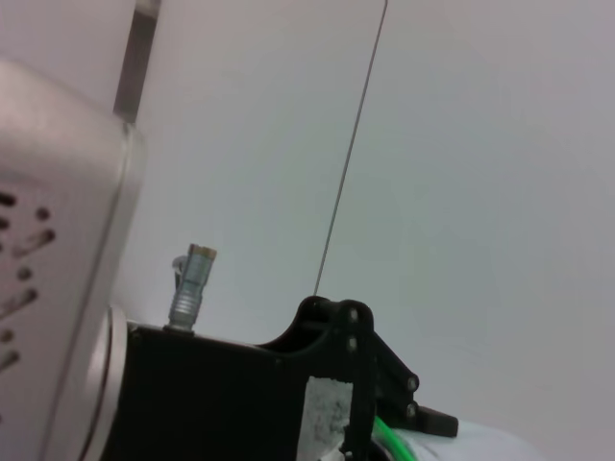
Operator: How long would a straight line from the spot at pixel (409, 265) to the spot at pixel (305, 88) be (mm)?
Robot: Approximately 234 millimetres
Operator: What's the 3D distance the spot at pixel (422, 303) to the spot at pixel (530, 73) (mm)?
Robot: Approximately 202 millimetres
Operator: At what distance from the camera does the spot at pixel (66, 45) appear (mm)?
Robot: Approximately 747 millimetres
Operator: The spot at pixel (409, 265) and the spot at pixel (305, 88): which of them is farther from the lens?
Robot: The spot at pixel (305, 88)
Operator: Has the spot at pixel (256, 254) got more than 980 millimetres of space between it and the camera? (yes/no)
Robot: No
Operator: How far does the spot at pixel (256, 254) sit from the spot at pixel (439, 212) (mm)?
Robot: Approximately 233 millimetres
